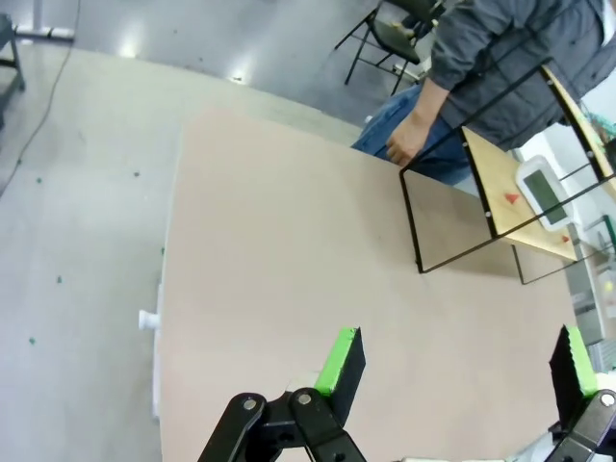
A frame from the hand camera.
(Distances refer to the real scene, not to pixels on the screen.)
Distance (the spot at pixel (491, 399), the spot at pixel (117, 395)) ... 100.9 centimetres
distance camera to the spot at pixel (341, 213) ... 61.5 centimetres
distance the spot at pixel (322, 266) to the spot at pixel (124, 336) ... 77.0 centimetres
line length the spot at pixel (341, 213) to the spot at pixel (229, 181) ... 20.8 centimetres
